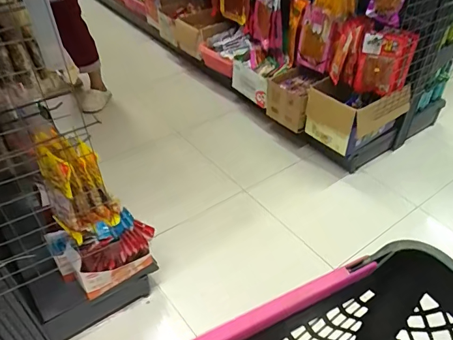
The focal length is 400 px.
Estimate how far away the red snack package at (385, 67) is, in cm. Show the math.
Edge pixels: (393, 30), (379, 97)
True span ≈ 30.2 cm
Span in pixels = sqrt((393 - 379)^2 + (97 - 30)^2) = 68 px
Depth = focal length * true span / span in pixels = 400 * 30.2 / 68 = 177.6 cm
